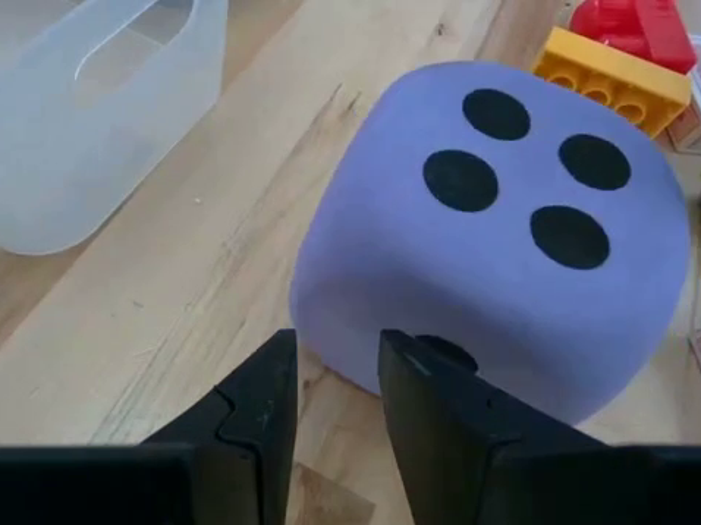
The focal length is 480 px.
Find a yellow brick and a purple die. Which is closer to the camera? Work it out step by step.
Yellow brick: at (618, 79), depth ≈ 20.6 cm
Purple die: at (497, 239), depth ≈ 9.7 cm
Comparison: 9.7 < 20.6
Answer: purple die
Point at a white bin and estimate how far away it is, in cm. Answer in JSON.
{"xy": [15, 104], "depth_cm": 11.4}
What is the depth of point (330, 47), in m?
0.244
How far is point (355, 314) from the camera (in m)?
0.115
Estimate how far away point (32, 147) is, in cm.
12.8
